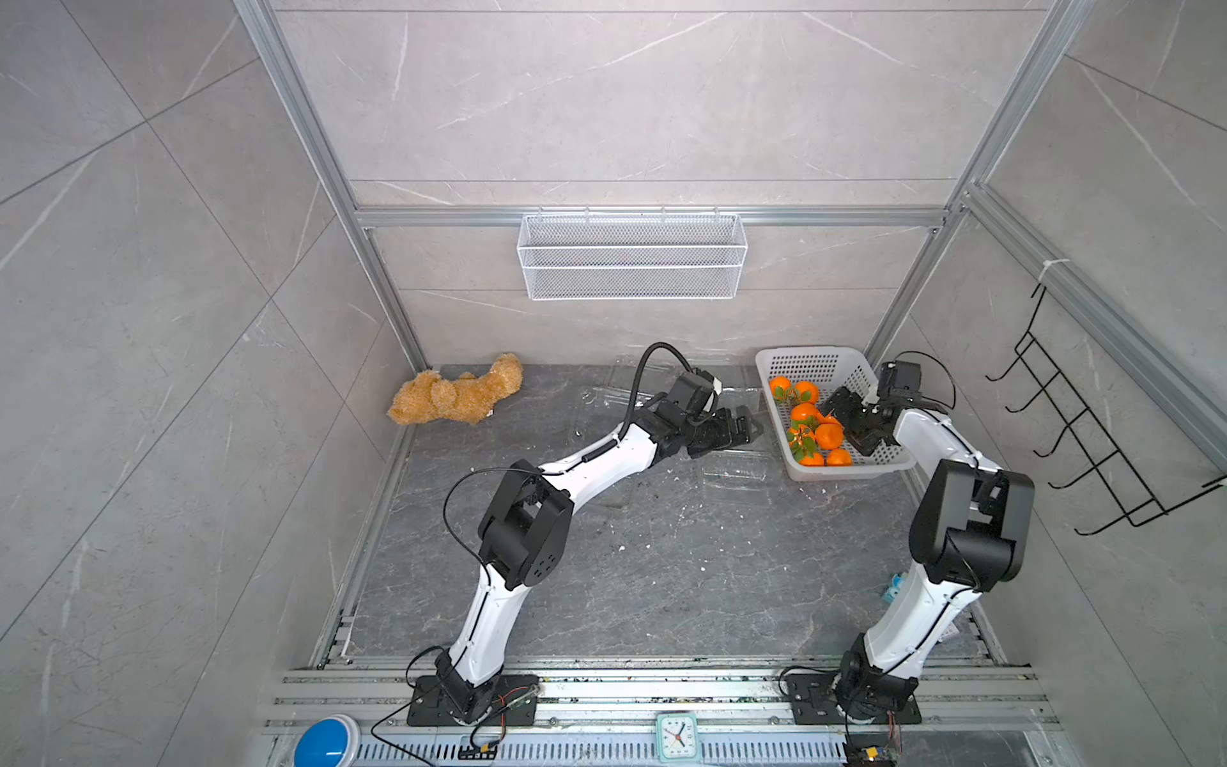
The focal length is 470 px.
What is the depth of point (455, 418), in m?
1.07
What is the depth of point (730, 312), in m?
1.13
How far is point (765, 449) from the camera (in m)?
1.05
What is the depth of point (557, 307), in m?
1.12
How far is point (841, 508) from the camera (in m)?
0.97
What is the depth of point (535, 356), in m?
1.25
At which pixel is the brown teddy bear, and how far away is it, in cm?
(431, 395), 98.8 cm
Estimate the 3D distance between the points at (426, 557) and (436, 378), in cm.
39.9
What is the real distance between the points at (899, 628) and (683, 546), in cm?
39.7
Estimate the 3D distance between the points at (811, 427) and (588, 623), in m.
0.63
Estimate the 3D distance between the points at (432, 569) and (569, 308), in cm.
64.4
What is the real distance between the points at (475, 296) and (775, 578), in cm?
89.1
